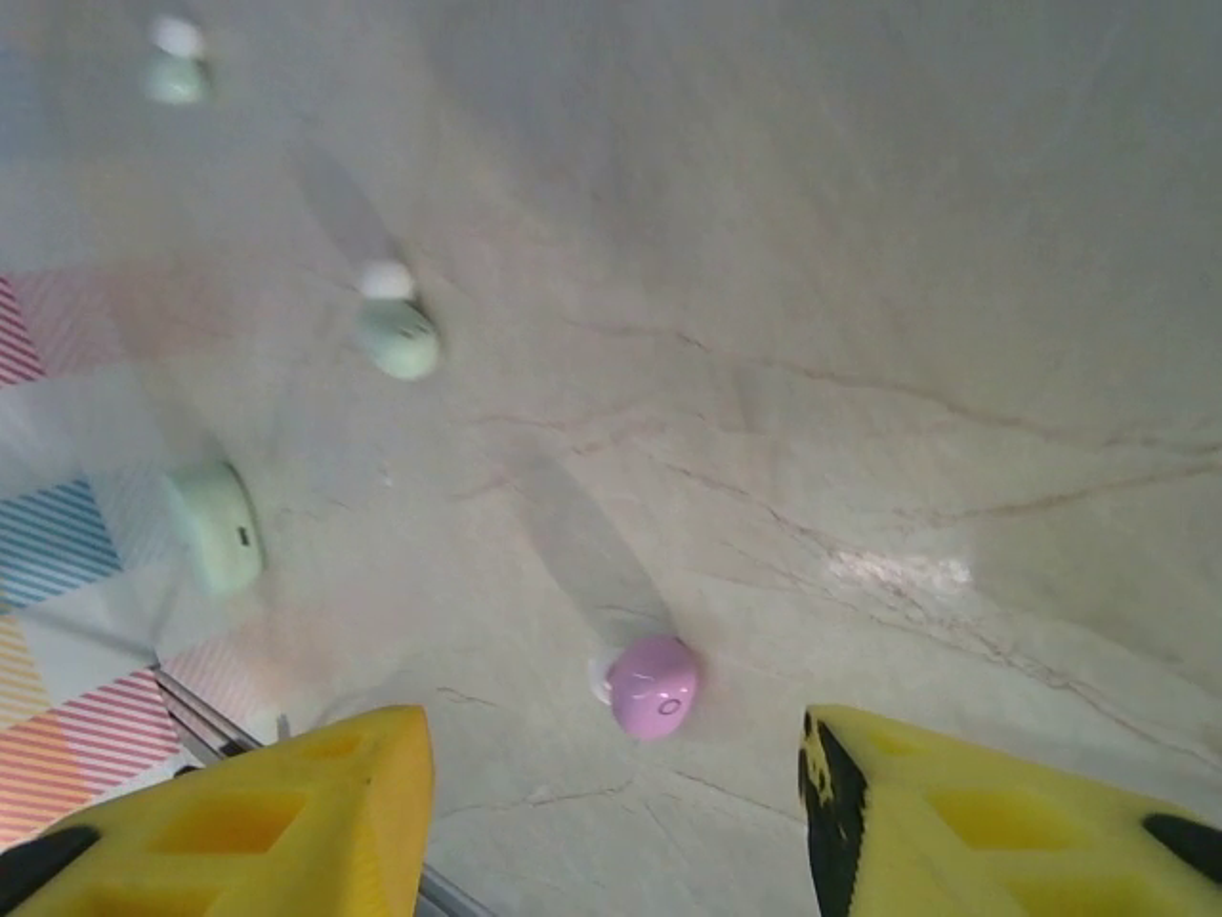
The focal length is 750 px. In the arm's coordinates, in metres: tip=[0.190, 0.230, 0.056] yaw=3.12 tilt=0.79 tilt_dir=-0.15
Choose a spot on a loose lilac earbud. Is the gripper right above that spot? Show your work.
Loose lilac earbud: at (653, 686)
Where the gripper would land: (804, 606)
Offset right in the image ≈ -0.023 m
Offset up in the image ≈ -0.021 m
Image right, in the arm's axes = (cos(yaw), sin(yaw)) = (cos(3.12), sin(3.12)) = (-1.000, 0.022)
Image up, in the arm's axes = (-sin(yaw), cos(yaw)) = (-0.022, -1.000)
Move = offset right * image right + offset up * image up = -0.023 * (-1.000, 0.022) + (-0.021) * (-0.022, -1.000) = (0.023, 0.020) m
Target = tip + move = (0.190, 0.230) + (0.023, 0.020) = (0.213, 0.250) m
Distance to move = sqrt(0.023^2 + 0.020^2) = 0.030 m
Lined up (within 0.02 m)? 0.030 >= 0.02, so no
